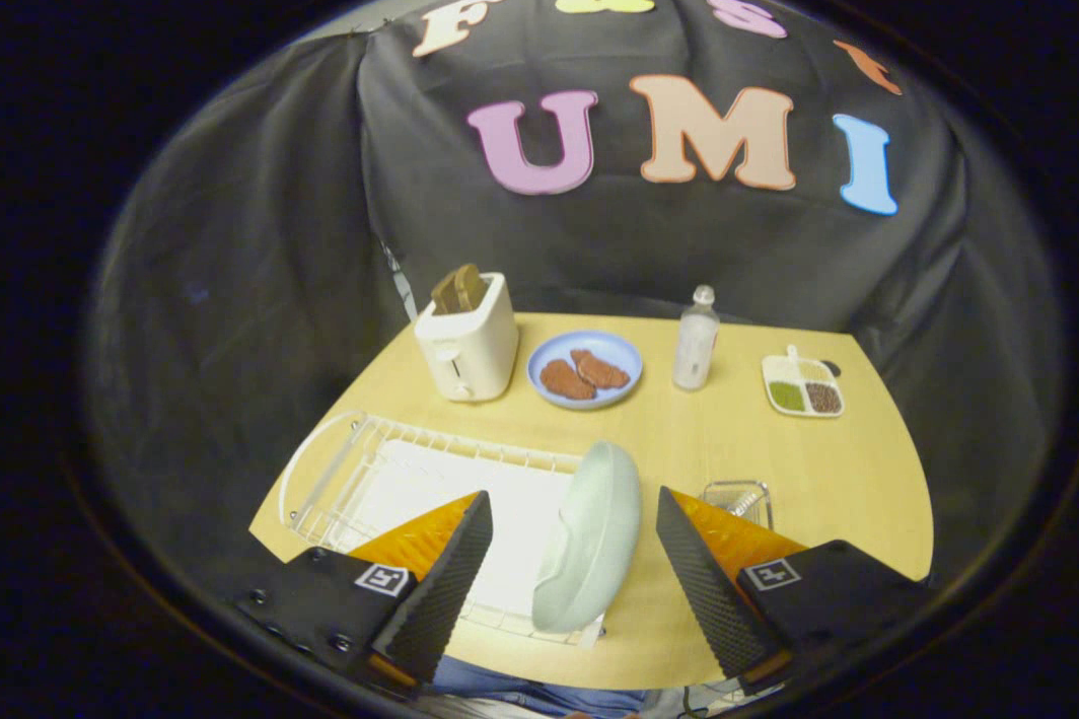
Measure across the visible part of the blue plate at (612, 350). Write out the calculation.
Actual size: about 20.2 cm
Opposite edges: (527, 370), (641, 370)
Apparent size = 641 - 527 = 114 px
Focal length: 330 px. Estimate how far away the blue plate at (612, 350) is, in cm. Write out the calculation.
Distance = focal length * actual size / apparent size = 330 * 20.2 / 114 = 58.5 cm
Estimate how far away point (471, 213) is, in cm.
74.8
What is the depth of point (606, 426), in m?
0.491
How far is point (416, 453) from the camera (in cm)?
44.0
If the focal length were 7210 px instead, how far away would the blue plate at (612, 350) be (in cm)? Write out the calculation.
Distance = focal length * actual size / apparent size = 7210 * 20.2 / 114 = 1277.6 cm
